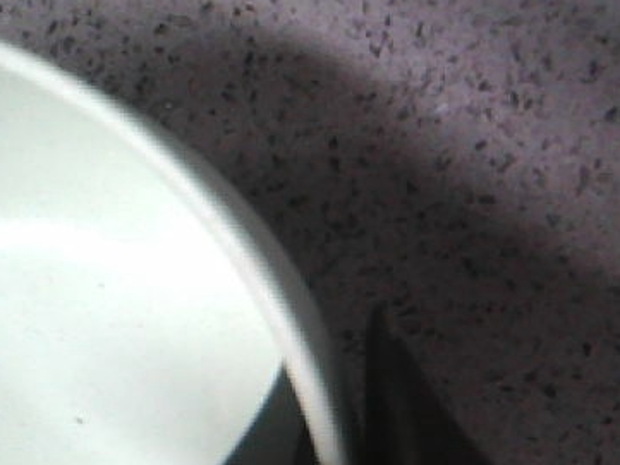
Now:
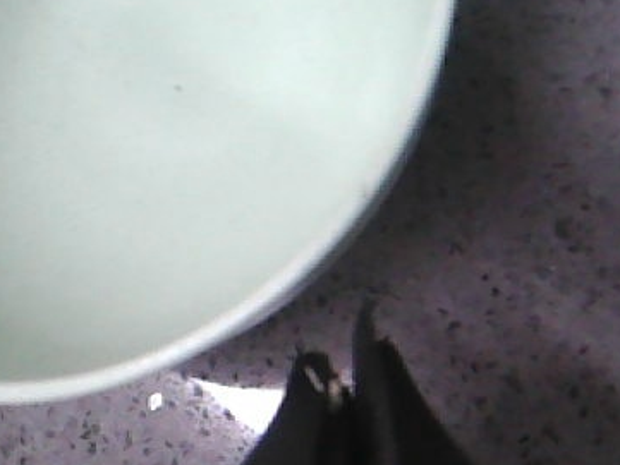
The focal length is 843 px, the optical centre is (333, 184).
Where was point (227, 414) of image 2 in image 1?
out of view
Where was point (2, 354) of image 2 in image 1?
out of view
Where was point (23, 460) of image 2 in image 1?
out of view
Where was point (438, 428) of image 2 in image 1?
on the gripper
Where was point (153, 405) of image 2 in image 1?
out of view
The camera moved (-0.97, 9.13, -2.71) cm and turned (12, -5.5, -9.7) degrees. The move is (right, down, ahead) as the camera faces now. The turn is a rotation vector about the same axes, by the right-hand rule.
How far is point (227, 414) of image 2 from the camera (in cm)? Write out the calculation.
Same point in image 1: out of view, so can't triangulate
Estimated depth ≈ 17.1 cm
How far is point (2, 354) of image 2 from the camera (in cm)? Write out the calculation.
Same point in image 1: out of view, so can't triangulate
Estimated depth ≈ 13.4 cm
